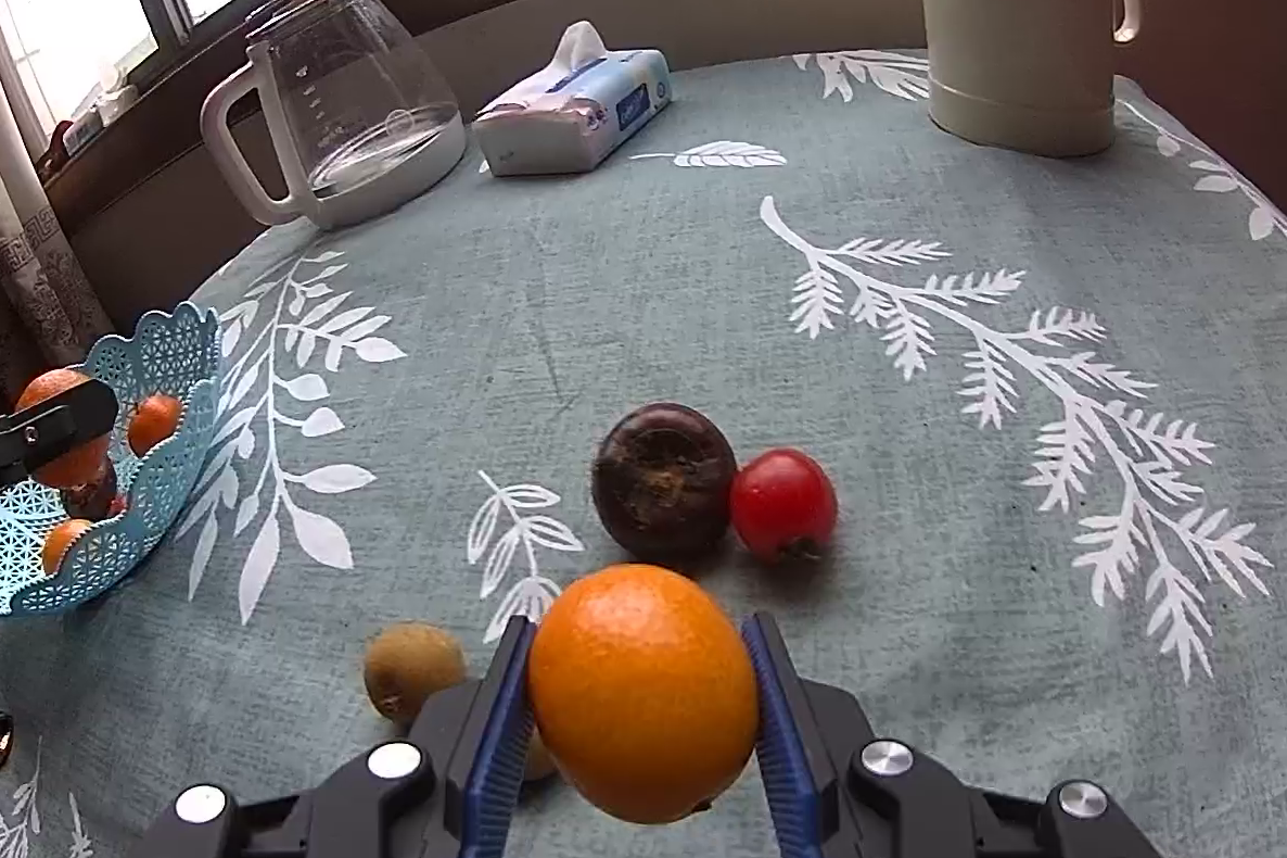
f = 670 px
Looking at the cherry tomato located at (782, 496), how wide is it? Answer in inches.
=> Roughly 1.1 inches.
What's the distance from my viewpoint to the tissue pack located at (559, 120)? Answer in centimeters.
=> The camera is 38.0 centimeters from the tissue pack located at (559, 120).
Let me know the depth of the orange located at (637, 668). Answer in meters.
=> About 0.093 meters from the camera.
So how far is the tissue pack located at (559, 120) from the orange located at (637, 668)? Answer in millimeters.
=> Estimated: 380 millimeters.
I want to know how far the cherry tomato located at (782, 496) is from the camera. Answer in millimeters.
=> Roughly 165 millimeters from the viewpoint.
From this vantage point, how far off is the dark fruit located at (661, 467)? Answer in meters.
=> The dark fruit located at (661, 467) sits about 0.182 meters away.
